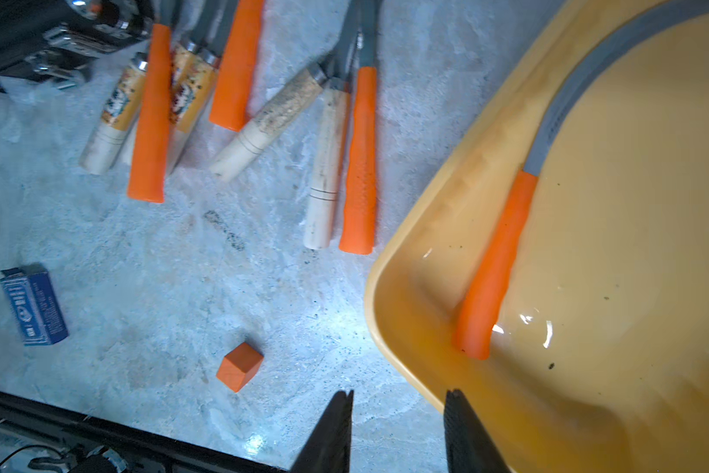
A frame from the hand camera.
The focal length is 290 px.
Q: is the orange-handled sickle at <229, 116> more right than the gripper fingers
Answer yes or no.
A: no
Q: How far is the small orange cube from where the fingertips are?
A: ~27.7cm
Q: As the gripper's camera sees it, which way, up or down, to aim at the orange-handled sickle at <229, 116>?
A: up
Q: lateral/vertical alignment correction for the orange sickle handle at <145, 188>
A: left: 21.9cm and up: 1.0cm
